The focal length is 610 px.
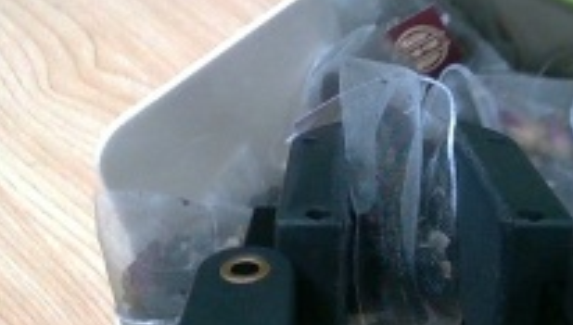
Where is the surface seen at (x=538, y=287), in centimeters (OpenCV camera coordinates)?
(3.2, 1.6, 7.5)

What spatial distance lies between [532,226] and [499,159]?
0.02m

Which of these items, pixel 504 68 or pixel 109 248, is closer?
pixel 109 248

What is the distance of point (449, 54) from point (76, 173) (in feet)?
0.60

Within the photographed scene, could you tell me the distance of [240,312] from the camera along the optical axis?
6.6 cm

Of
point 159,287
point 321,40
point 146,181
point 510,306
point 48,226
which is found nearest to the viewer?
point 510,306

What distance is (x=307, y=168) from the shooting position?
9.2cm

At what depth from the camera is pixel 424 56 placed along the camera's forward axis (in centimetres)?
16.6

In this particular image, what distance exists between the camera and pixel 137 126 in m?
0.14

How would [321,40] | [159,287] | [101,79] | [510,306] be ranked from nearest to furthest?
[510,306], [159,287], [321,40], [101,79]

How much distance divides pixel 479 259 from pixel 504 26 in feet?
0.39

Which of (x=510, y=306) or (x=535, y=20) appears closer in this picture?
(x=510, y=306)

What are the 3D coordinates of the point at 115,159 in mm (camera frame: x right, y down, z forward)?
(-38, -1, 140)

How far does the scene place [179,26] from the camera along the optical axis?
1.127 ft

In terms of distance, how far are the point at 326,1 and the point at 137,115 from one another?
2.45 inches

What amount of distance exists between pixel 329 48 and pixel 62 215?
151mm

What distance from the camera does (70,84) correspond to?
317mm

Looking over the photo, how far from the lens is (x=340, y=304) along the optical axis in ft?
0.26

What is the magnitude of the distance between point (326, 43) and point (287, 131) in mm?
29

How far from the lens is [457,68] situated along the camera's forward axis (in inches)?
6.14

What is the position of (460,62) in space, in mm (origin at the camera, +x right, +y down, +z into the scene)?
(50, -29, 169)

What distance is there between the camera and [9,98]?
0.31m

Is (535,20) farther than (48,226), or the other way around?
(48,226)
